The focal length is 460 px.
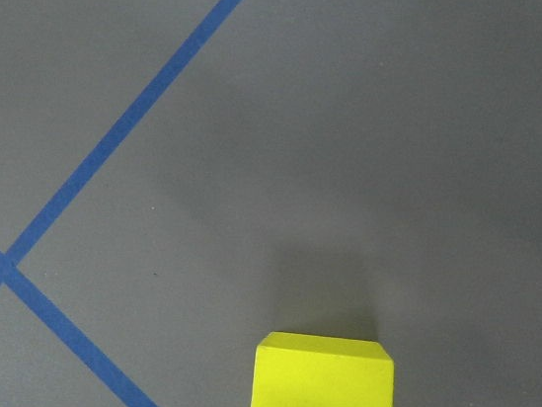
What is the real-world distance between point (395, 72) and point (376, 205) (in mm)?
71

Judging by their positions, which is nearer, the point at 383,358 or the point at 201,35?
the point at 383,358

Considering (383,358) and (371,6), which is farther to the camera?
(371,6)

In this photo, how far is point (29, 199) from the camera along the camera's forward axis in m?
0.250

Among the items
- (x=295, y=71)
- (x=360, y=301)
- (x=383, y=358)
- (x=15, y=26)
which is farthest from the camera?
(x=15, y=26)

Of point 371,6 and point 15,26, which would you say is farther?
point 15,26

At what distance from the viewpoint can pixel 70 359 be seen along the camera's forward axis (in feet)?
0.767

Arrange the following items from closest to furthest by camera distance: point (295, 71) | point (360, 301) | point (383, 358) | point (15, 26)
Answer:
point (383, 358), point (360, 301), point (295, 71), point (15, 26)

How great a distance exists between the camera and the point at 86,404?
0.752 ft

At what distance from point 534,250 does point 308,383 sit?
12.6 cm

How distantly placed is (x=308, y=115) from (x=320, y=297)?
3.68 inches

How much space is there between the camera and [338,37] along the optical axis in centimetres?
24.4

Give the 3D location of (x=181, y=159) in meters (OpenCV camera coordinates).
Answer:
(-0.048, -0.023, 0.243)

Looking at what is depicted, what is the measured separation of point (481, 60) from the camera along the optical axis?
0.233 m

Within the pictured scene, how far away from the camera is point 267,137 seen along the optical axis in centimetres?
24.0

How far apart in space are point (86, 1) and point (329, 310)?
8.74 inches

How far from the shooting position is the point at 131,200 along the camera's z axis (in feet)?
0.797

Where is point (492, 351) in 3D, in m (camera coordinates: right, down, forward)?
(0.101, 0.068, 0.212)

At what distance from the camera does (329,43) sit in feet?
0.799

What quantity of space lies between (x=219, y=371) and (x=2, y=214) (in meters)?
0.147

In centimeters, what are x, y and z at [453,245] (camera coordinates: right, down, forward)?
(8.7, 2.0, 22.1)

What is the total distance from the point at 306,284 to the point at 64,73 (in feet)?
0.591

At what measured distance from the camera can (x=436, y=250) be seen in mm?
221
